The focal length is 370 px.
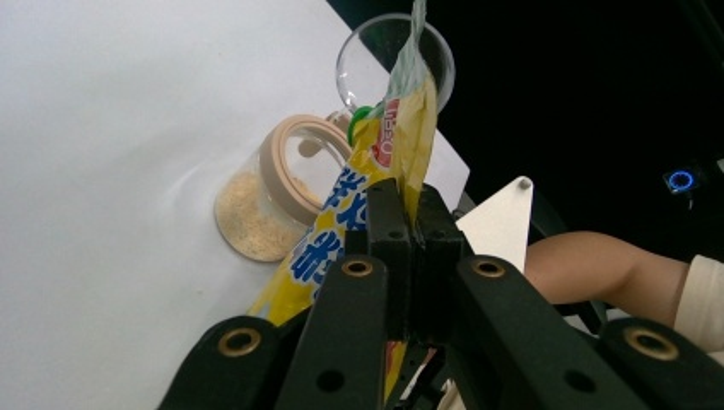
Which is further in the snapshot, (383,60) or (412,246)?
(383,60)

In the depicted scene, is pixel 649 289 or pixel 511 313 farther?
pixel 649 289

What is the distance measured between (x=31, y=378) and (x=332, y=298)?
0.720 feet

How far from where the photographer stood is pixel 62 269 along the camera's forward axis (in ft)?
0.71

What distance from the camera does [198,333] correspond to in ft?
0.82

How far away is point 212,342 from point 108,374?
0.679ft

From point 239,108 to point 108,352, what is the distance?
22.3 cm

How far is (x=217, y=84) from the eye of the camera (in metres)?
0.34

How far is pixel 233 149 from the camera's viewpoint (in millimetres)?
324

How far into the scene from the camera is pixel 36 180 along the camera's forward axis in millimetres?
224

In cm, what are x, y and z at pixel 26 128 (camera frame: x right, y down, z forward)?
(-21.1, -4.8, 23.2)

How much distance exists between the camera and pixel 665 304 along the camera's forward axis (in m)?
0.40

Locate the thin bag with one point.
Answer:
(402,146)

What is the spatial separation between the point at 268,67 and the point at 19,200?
250 mm

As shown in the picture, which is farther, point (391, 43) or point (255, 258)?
point (255, 258)

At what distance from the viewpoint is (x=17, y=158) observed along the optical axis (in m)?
0.22

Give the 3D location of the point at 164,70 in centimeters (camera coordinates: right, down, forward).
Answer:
(-16.6, -11.3, 31.0)

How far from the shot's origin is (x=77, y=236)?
0.744 feet
